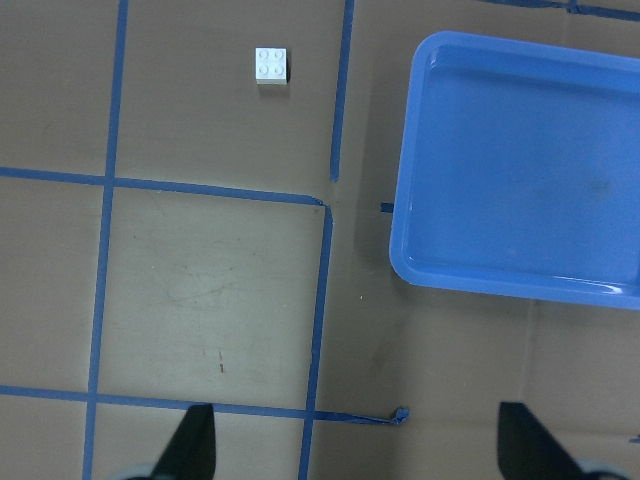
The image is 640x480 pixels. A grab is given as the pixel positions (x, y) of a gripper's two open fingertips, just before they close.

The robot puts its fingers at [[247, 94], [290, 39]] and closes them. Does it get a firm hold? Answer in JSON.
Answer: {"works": true}

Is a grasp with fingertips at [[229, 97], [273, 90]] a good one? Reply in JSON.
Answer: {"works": false, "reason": "finger_hits_object"}

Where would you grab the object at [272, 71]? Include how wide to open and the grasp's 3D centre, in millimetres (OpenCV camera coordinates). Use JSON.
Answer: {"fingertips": [[247, 67], [296, 69]], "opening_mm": 53, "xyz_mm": [-54, -186, 499]}

